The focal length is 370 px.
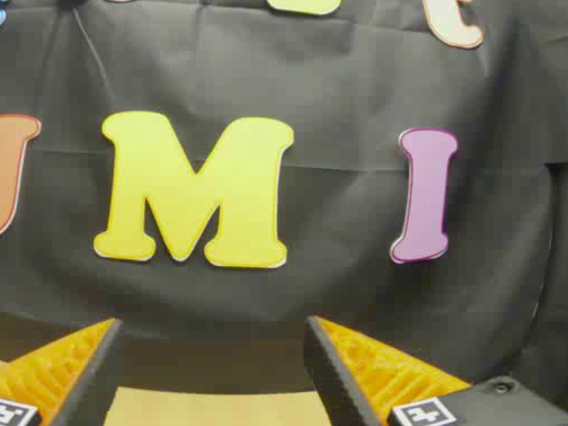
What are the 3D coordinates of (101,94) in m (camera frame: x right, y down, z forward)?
(-0.336, -0.251, 0.580)

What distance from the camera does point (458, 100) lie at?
769 millimetres

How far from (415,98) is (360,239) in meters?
0.38

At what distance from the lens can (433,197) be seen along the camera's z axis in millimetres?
716

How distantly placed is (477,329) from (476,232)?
272 mm

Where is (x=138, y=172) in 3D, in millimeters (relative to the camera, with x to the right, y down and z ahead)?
(-253, -77, 589)

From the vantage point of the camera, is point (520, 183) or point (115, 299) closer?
point (115, 299)

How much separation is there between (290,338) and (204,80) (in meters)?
0.58

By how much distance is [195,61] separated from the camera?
628 millimetres

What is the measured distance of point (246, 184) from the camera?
24.71 inches

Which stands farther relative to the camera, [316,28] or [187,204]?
[316,28]

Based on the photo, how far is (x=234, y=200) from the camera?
622 millimetres

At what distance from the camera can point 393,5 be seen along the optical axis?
781 mm

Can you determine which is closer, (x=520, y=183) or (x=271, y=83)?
(x=271, y=83)

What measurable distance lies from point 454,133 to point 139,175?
68.8cm

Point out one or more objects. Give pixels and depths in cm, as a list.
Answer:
- counter (219, 419): 59.0 cm
- wall cloth (214, 78): 63.5 cm

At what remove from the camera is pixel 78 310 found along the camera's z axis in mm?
561

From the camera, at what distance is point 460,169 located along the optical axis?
2.478 ft
